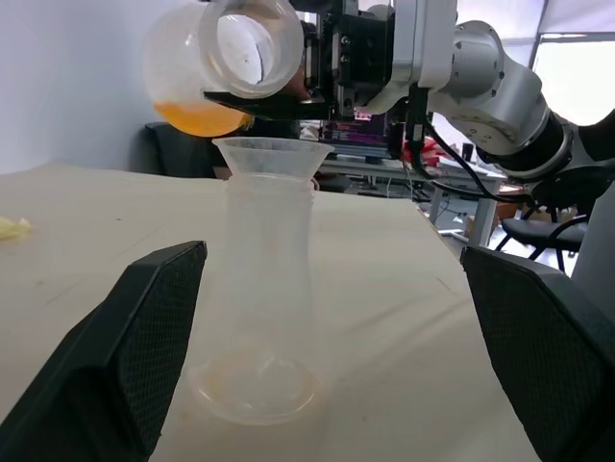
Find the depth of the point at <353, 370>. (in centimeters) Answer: Looks like 24.7 cm.
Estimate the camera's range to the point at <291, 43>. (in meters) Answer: Maybe 0.207 m.
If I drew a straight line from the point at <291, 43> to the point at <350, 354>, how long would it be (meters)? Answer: I'd say 0.200 m.
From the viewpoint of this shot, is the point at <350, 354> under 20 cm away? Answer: No.
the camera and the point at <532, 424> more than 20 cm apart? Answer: No.
